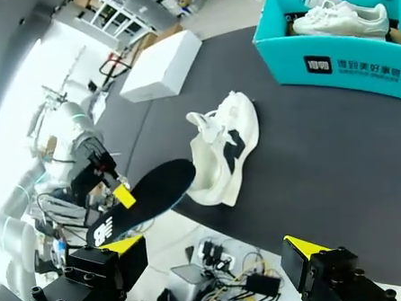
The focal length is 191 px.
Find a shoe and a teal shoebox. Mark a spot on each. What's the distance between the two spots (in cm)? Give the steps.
Shoe: pixel (223, 145), depth ~ 39.3 cm
Teal shoebox: pixel (349, 61), depth ~ 25.4 cm
Gap in the image plane ~ 29.0 cm
Depth gap = 39.3 - 25.4 = 13.9 cm
Total distance = sqrt(gap in the image plane**2 + depth gap**2) = sqrt(29.0**2 + 13.9**2) = 32.2 cm
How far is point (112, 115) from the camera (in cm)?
106.9
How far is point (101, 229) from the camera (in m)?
0.293
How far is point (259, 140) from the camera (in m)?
0.445
